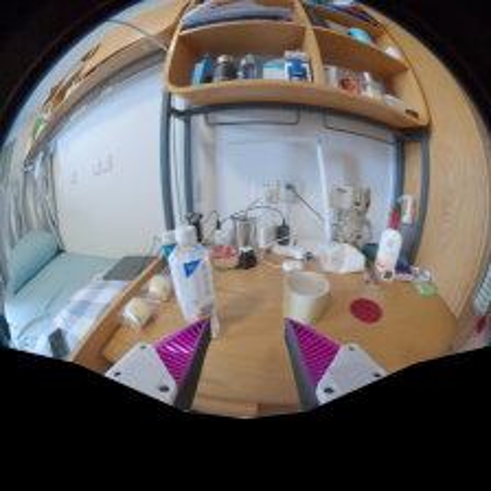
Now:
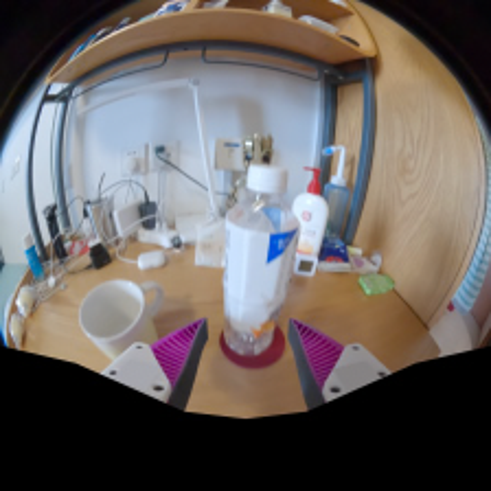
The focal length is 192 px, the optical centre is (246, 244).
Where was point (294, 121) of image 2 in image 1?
[378, 171]
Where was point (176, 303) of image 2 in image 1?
hidden
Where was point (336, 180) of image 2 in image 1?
[405, 219]
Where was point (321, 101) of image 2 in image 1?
[394, 154]
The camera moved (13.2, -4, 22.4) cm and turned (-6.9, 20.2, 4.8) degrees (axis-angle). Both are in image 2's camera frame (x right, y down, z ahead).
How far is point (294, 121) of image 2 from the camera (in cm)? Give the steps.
Same point in image 1: (378, 171)
Lens distortion: too large to triangulate
Estimated depth ≈ 47.7 cm
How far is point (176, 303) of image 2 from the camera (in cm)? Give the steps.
Same point in image 1: hidden, so can't triangulate
Estimated depth ≈ 28.5 cm
